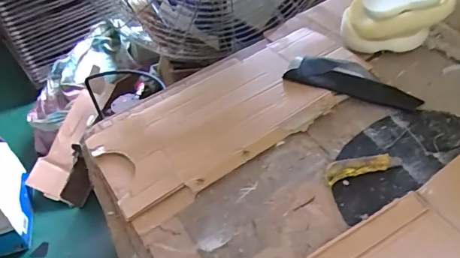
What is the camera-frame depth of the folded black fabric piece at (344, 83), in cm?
92.3
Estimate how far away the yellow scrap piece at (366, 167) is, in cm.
78.8
